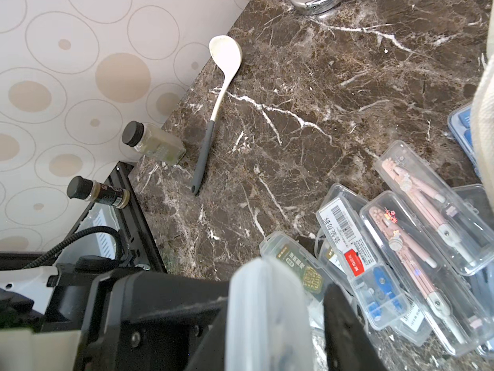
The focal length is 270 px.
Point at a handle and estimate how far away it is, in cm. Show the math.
Position in the image: (211, 126)
Edge pixels: (194, 194), (212, 120)
Apparent span = √((212 - 194)² + (194 - 120)²) = 76 px
Real span ≈ 13.2 cm
Distance from the camera = focal length × real span / apparent span = 270 × 13.2 / 76 = 46.9 cm
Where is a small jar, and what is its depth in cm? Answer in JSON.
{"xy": [150, 141], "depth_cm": 47.5}
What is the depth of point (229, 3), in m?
0.628
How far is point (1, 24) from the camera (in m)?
0.422
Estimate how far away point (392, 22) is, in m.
0.391
